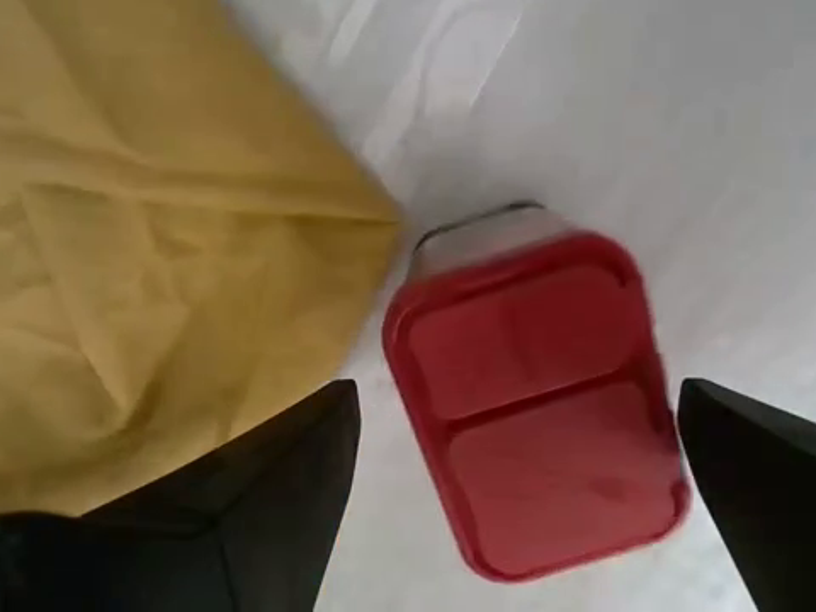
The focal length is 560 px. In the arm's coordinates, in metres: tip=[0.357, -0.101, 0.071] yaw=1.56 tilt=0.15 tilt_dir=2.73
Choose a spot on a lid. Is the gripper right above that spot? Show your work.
Lid: pixel (532, 400)
Where the gripper would land: (526, 402)
Error right in the image ~ 0.001 m
Error up in the image ~ 0.002 m
Image right, in the arm's axes = (cos(yaw), sin(yaw)) = (cos(1.56), sin(1.56)) = (0.011, 1.000)
Image up, in the arm's axes = (-sin(yaw), cos(yaw)) = (-1.000, 0.011)
Move = error right * image right + error up * image up = 0.001 * (0.011, 1.000) + 0.002 * (-1.000, 0.011) = (-0.002, 0.001) m
Goal = tip + move = (0.357, -0.101) + (-0.002, 0.001) = (0.355, -0.100) m
Length of the move = sqrt((-0.002)**2 + 0.001**2) = 0.002 m
Lined up (within 0.02 m)? 0.002 < 0.02, so yes
